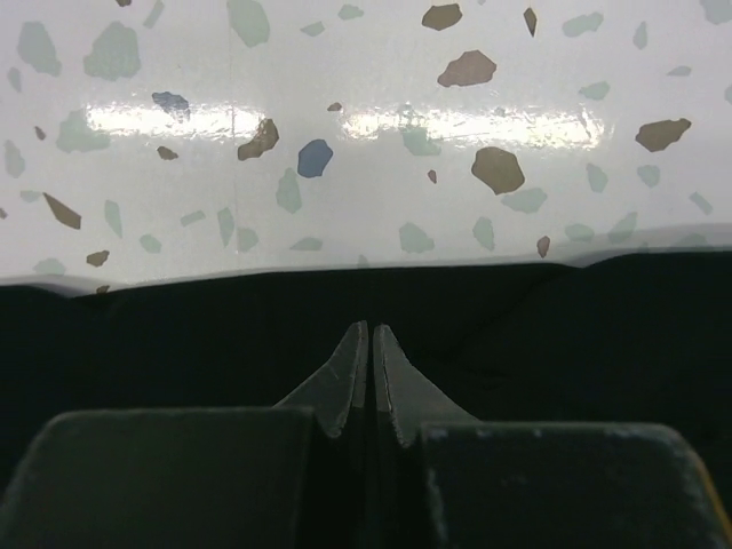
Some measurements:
Prompt: Measured from the camera, is the surface at (661, 480) farther than the speckled tabletop at (366, 137)?
Response: no

Prompt: In this picture, how far from the camera is the black cloth at (572, 331)? Reply in plain English.
Response: Maybe 17.1cm.

Prompt: Give the 3D distance separating the speckled tabletop at (366, 137) and the black cloth at (572, 331). Reply in plain English.
Response: About 10.8cm.

Prompt: How far into the scene is the surface at (620, 367), counting from the camera? Reply in plain English.
Response: The depth is 17.2cm.

Prompt: What is the depth value of the surface at (317, 198)? Reply in plain English.
Response: Approximately 17.7cm.

Prompt: For this image, determine the depth of the surface at (507, 74). Reply in plain English.
Response: Depth: 16.4cm.

Prompt: Compute the depth of the surface at (615, 326) in camera coordinates. Reply in plain English.
Response: Roughly 17.0cm.

Prompt: how far away is the surface at (55, 134) from the camera in this shot
Reply in plain English.
Response: 17.4cm from the camera.

